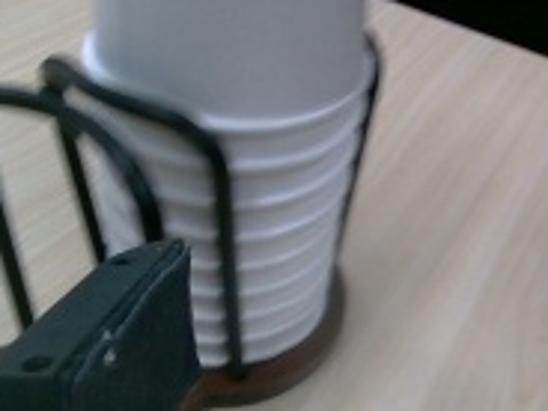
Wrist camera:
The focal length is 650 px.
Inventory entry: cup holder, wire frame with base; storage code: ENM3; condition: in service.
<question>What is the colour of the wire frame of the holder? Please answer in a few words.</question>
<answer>Black</answer>
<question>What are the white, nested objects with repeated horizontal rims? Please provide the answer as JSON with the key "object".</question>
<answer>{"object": "stack of cups"}</answer>
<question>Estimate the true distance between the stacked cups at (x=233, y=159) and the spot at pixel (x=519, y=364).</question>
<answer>17.2 centimetres.</answer>
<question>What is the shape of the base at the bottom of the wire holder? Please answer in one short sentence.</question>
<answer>The base is round.</answer>
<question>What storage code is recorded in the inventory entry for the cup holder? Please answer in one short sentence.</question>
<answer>The recorded storage code is ENM3.</answer>
